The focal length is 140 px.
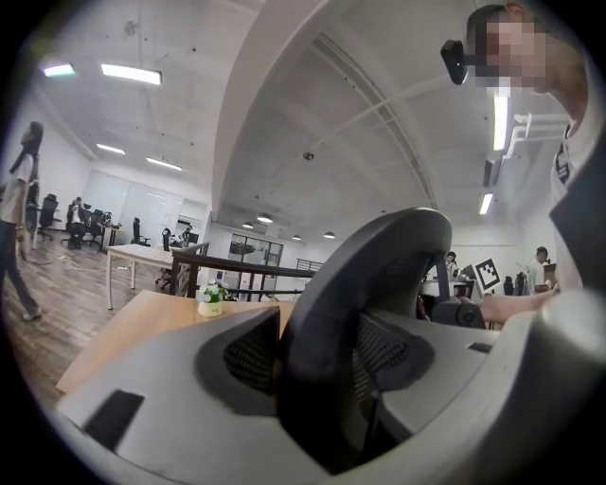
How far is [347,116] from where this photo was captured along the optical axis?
1.926 metres

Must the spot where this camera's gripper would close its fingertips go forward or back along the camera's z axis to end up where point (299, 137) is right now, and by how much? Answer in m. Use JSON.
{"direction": "forward", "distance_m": 2.480}

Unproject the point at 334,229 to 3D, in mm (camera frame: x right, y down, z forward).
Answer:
(1185, -468, 6381)

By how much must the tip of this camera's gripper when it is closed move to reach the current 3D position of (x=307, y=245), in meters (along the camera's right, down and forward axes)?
(-0.066, 0.212, 6.378)

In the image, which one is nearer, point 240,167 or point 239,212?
point 240,167

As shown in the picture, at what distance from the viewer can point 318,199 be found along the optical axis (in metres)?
5.210

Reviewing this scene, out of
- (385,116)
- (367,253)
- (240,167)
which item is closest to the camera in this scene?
(367,253)

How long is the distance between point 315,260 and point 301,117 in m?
5.177

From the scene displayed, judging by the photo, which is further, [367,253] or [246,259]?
[246,259]

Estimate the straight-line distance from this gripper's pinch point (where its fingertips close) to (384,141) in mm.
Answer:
3257

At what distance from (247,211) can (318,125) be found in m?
5.086

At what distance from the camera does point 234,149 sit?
4.817ft

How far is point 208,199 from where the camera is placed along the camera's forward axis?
430.8 centimetres

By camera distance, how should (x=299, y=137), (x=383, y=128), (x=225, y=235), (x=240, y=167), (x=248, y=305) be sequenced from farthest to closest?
(x=225, y=235) → (x=240, y=167) → (x=299, y=137) → (x=383, y=128) → (x=248, y=305)

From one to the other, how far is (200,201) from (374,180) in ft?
18.296

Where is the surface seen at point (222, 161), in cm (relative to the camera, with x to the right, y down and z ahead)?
(-116.9, -107.5, 163.6)

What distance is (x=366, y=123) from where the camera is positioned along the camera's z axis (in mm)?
1974

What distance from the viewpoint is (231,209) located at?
5.893m

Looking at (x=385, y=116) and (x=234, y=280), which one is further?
(x=234, y=280)

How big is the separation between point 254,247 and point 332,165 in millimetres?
4861

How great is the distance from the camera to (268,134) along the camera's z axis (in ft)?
8.316

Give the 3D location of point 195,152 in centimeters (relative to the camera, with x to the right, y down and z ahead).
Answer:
(-337.8, -263.5, 320.2)

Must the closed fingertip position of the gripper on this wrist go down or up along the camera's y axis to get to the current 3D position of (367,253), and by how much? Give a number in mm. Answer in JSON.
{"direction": "up", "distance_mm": 46}

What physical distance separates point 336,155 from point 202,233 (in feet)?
15.450

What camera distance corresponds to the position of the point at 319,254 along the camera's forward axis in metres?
6.283

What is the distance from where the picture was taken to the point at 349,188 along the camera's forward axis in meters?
4.169

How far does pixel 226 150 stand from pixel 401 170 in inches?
142.89
